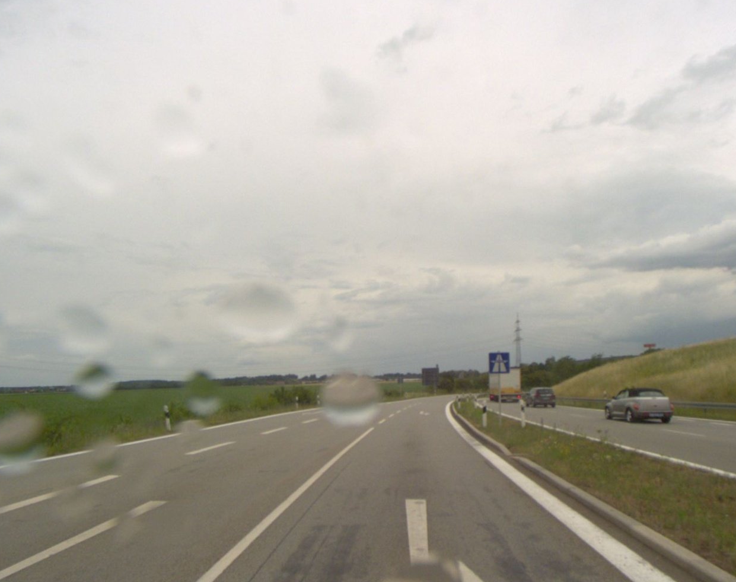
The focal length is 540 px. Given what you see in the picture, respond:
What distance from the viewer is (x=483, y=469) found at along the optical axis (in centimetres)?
1010

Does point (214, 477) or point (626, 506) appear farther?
point (214, 477)

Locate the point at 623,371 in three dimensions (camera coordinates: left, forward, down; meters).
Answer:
(-26.93, 54.56, 8.29)

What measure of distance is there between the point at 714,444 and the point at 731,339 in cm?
5287

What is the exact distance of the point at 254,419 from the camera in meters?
28.5

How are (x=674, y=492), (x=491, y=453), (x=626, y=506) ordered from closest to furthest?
(x=626, y=506), (x=674, y=492), (x=491, y=453)

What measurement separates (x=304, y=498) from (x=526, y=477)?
3.96m

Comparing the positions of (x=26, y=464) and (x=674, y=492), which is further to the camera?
(x=26, y=464)

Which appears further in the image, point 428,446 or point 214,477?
point 428,446

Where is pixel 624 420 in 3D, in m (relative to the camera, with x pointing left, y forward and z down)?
(-12.20, 24.08, 6.03)

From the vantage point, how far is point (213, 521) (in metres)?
6.48

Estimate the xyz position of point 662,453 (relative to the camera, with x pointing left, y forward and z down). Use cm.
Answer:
(-691, 1171, 374)

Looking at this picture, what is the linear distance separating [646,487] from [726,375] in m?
34.2

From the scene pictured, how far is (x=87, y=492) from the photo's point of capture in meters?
8.56

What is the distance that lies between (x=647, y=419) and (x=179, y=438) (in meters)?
17.8

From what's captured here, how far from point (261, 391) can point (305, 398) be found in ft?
23.0

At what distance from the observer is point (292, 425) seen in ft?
77.5

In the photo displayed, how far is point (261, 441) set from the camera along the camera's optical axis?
1642 centimetres

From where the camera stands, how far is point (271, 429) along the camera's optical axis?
21324 millimetres

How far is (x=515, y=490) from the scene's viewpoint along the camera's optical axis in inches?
313

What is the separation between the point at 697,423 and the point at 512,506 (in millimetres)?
20126

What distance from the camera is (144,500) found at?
25.8 ft

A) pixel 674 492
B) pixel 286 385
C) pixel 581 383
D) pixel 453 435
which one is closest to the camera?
pixel 674 492
